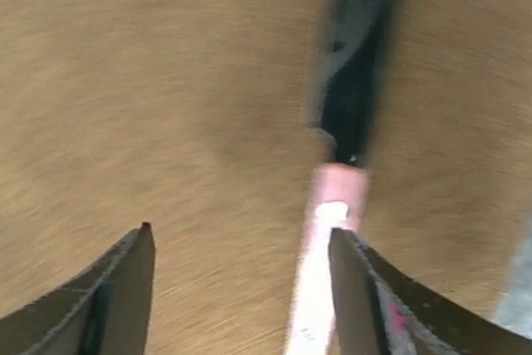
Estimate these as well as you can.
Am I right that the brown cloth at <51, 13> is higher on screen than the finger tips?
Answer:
yes
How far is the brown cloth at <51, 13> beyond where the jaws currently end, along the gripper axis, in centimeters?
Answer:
7
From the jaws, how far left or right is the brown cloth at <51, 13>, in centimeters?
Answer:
left: 6
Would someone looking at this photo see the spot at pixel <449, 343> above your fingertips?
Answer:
no
